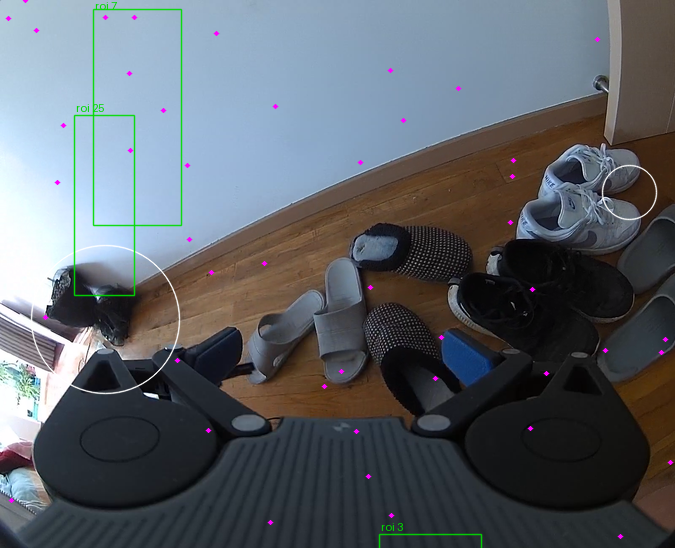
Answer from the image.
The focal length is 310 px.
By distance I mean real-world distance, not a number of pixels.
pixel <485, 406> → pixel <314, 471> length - 0.045 meters
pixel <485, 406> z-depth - 0.066 meters
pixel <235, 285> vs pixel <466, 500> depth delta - 0.801 meters
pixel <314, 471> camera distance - 0.047 meters
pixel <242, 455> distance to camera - 0.050 meters
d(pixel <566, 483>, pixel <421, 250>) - 0.511 meters
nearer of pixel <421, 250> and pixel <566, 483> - pixel <566, 483>
